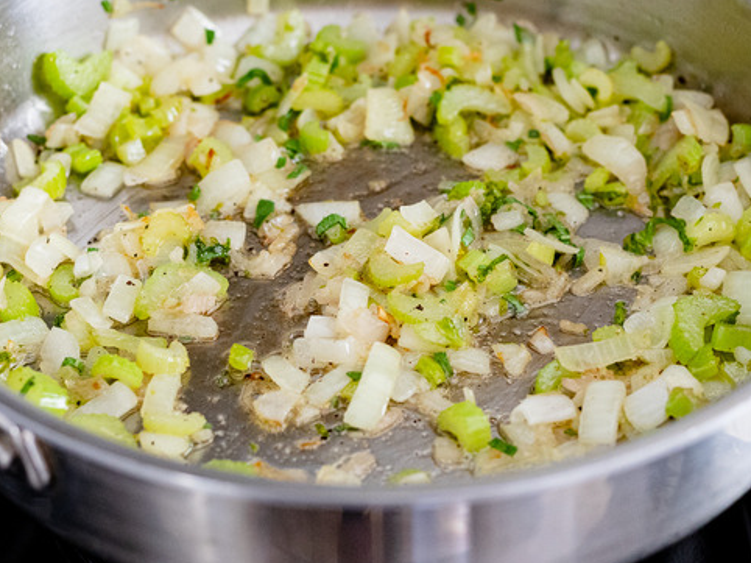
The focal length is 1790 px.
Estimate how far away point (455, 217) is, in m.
0.49
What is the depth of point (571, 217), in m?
0.51
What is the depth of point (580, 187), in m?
0.52
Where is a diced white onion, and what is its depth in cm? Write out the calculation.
Pixel: (374, 387)
Edge pixels: (357, 428), (390, 347)
Apparent size = sqrt((390 - 357)**2 + (428 - 347)**2) = 87 px
Physical size ~ 2.2 cm
Depth = focal length * physical size / apparent size = 1790 * 2.2 / 87 = 45.3 cm
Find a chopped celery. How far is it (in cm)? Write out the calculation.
Pixel: (697, 329)
Edge pixels: (689, 368), (708, 293)
Apparent size = sqrt((708 - 689)**2 + (368 - 293)**2) = 77 px
Physical size ~ 2.0 cm
Depth = focal length * physical size / apparent size = 1790 * 2.0 / 77 = 46.5 cm
